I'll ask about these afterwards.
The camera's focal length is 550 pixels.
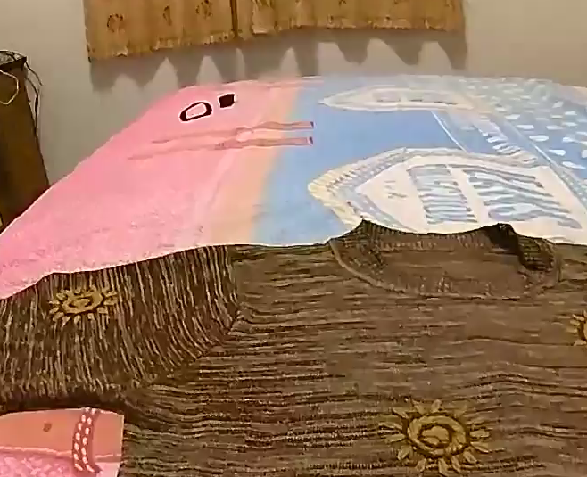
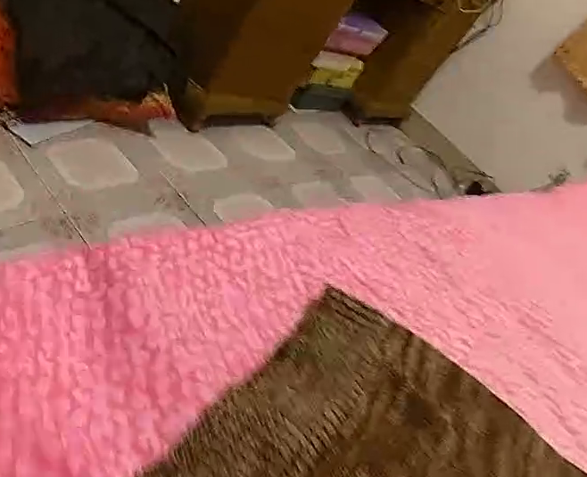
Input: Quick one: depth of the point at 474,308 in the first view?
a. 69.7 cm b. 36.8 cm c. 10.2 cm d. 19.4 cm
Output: b. 36.8 cm
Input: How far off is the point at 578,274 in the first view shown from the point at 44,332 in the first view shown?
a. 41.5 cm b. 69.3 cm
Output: a. 41.5 cm
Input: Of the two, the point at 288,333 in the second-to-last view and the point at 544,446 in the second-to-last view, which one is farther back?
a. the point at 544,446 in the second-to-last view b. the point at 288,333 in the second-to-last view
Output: b. the point at 288,333 in the second-to-last view
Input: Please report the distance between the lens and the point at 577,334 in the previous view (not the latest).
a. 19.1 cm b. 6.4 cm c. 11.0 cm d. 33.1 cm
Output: d. 33.1 cm
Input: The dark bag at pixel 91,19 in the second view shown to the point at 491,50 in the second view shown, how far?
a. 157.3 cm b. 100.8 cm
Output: a. 157.3 cm
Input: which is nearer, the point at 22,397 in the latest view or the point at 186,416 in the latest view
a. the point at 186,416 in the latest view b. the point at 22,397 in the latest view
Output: b. the point at 22,397 in the latest view
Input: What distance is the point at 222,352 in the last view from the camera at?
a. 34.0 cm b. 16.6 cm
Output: b. 16.6 cm
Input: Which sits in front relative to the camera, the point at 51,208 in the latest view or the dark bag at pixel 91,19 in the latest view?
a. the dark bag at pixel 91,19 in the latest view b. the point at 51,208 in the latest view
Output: b. the point at 51,208 in the latest view
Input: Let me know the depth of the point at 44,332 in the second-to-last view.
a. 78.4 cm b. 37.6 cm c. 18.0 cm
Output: b. 37.6 cm
